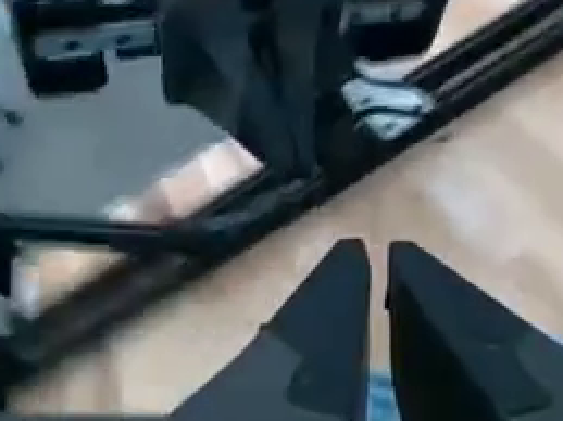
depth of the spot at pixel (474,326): 0.08 meters
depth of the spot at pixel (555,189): 0.52 meters
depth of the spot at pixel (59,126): 3.23 meters
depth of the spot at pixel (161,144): 2.66 meters
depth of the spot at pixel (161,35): 0.28 meters
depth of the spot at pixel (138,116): 2.94 meters
